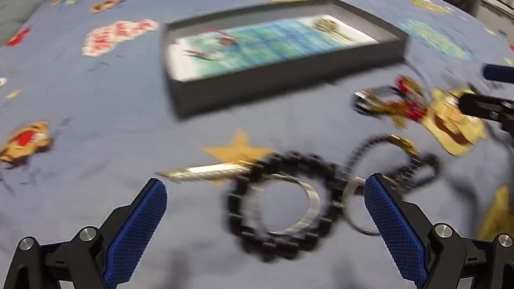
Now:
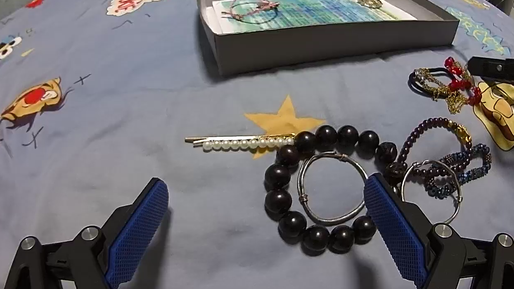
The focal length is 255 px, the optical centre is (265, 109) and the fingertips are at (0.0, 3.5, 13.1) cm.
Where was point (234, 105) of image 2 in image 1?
[196, 141]
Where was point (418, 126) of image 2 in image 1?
[360, 144]
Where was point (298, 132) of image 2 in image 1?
[250, 161]
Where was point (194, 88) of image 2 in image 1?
[163, 127]
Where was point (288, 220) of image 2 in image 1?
[243, 234]
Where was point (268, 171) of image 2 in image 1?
[227, 196]
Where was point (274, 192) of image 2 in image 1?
[232, 212]
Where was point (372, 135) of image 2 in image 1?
[315, 158]
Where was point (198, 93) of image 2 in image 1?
[166, 132]
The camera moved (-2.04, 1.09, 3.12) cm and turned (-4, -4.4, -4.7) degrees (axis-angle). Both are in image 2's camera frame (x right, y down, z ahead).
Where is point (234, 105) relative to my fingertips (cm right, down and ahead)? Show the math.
Match in image 1: (196, 141)
Lens distortion: too large to triangulate
Depth ≈ 17.6 cm
Right of the camera = (x - centre x) * depth / focal length = (234 - 265) * 17.6 / 255 = -2.1 cm
Down from the camera = (y - centre y) * depth / focal length = (105 - 109) * 17.6 / 255 = -0.3 cm
Offset = (right, down, depth) - fingertips = (-2.1, -0.3, 17.6) - (0.0, 3.5, 13.1) = (-2.1, -3.8, 4.5) cm
Is that point where the fingertips would close? no
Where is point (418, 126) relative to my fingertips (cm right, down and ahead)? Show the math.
Match in image 1: (360, 144)
Lens distortion: too large to triangulate
Depth ≈ 16.7 cm
Right of the camera ≈ 11.4 cm
Down from the camera ≈ 1.3 cm
Offset = (right, down, depth) - fingertips = (11.4, 1.3, 16.7) - (0.0, 3.5, 13.1) = (11.4, -2.2, 3.6) cm
Is that point where the fingertips would close? no
